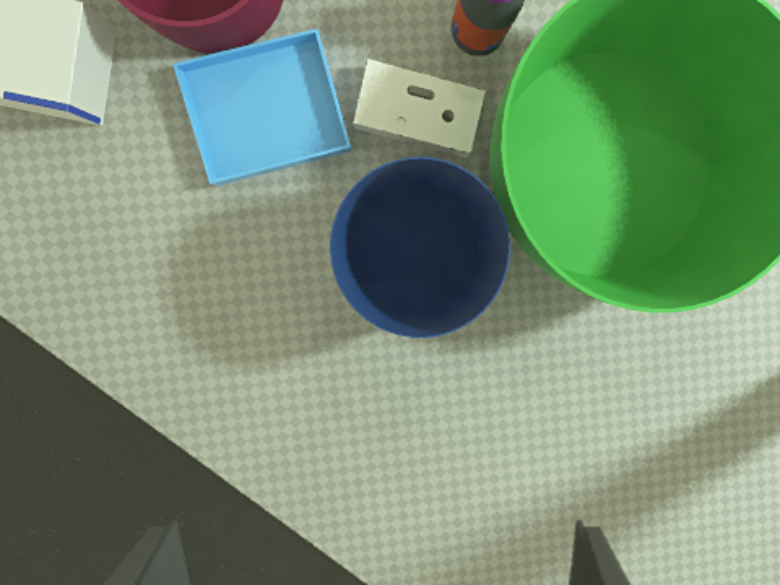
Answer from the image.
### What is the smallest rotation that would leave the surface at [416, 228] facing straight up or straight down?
0°

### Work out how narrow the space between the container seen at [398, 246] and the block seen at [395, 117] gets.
0.026m

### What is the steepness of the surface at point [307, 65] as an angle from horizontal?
0°

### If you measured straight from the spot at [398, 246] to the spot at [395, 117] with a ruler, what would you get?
0.103m

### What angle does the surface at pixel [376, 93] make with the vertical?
90°

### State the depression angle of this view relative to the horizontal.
85°

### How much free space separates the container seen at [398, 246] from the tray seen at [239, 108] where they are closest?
0.037m

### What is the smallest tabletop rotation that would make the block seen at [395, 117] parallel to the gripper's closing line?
13°

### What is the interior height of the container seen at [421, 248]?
0.106m

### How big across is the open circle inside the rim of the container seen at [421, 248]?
0.117m

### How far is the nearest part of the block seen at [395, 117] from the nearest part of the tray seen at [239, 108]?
0.007m

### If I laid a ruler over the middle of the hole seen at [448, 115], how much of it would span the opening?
0.010m

